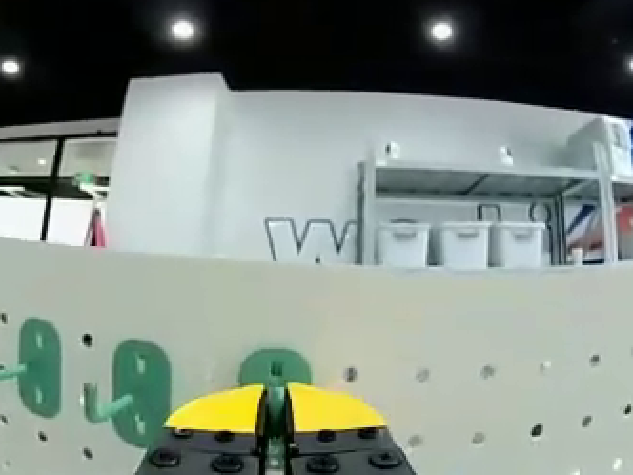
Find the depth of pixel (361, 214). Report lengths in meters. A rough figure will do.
2.60

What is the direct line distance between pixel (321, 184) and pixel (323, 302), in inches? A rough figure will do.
100

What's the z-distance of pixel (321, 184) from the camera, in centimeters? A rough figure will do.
264

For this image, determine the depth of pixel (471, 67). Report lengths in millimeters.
2704

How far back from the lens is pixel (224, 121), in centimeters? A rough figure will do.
263

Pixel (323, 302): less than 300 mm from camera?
yep

